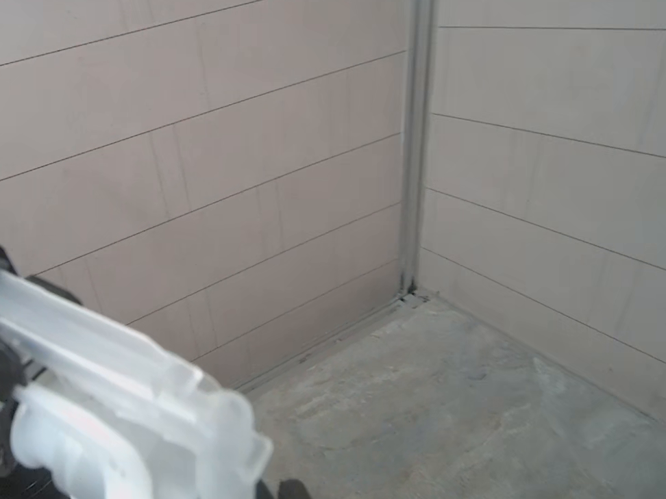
### How much extra depth does the spot at pixel (433, 361) have over the translucent whitish spray nozzle at pixel (129, 408)?
A) 108 cm
B) 53 cm
C) 76 cm
C

### Which would the camera see as farther away: the spot at pixel (33, 343) or the spot at pixel (424, 189)?
A) the spot at pixel (33, 343)
B) the spot at pixel (424, 189)
B

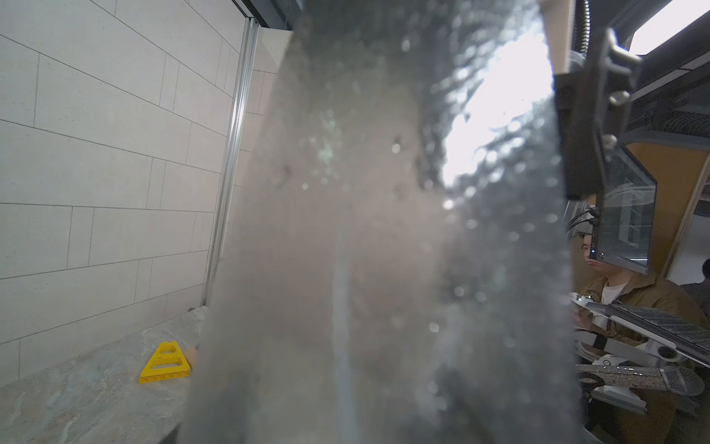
### Which would the camera see as farther away: the spot at pixel (68, 77) or the spot at pixel (155, 305)?
A) the spot at pixel (155, 305)
B) the spot at pixel (68, 77)
A

